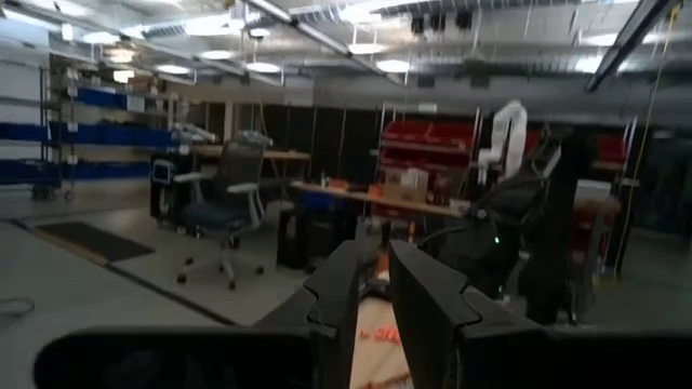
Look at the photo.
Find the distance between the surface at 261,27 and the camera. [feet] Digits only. 14
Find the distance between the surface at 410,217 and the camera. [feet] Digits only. 10
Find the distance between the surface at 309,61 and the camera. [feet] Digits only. 17
